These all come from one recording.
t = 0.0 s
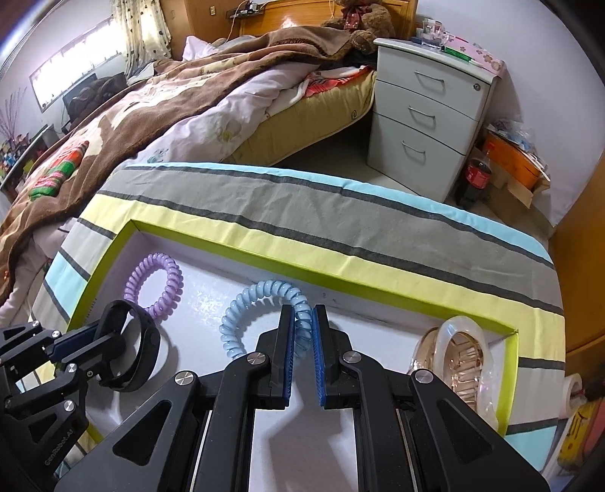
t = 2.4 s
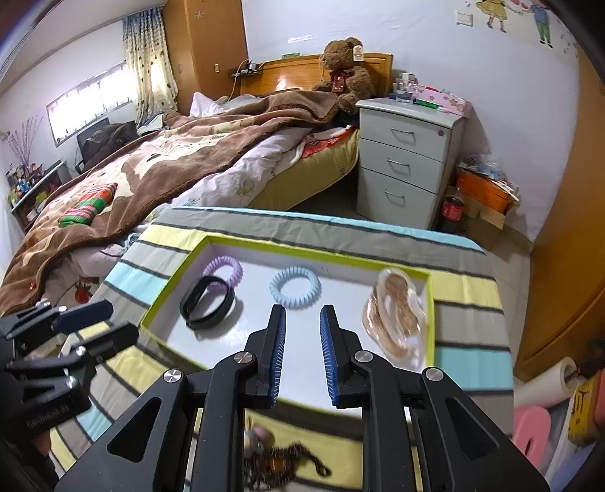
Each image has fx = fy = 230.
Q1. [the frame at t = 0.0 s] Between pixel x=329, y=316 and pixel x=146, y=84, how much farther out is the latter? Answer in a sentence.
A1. Subtracting the depth of pixel x=329, y=316 from that of pixel x=146, y=84 gives 86.9 cm.

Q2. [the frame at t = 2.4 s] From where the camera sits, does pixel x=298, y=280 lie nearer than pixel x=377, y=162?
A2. Yes

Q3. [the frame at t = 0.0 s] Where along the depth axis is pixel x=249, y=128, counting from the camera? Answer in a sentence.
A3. Pixel x=249, y=128 has a depth from the camera of 48.9 cm.

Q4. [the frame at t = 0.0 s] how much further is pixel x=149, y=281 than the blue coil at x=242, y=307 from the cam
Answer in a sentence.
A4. Relative to the blue coil at x=242, y=307, pixel x=149, y=281 is further back by 2.0 cm.

